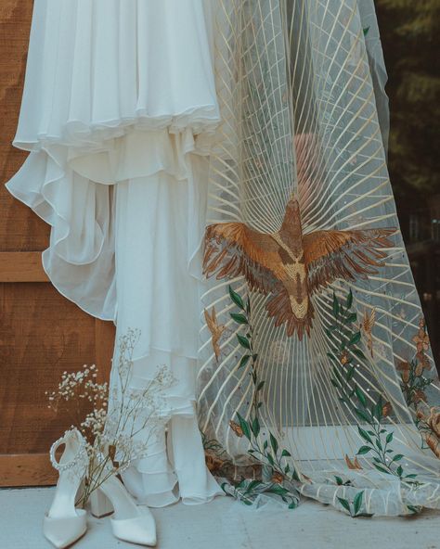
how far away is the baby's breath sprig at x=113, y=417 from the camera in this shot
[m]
2.149 m
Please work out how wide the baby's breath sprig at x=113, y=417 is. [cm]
23.0 cm
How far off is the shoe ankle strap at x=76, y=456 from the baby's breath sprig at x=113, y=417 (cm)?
14.0 cm
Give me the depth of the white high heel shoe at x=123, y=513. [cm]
203.0 cm
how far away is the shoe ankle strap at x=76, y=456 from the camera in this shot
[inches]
80.1 in
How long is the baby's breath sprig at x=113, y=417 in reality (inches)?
13.8 in
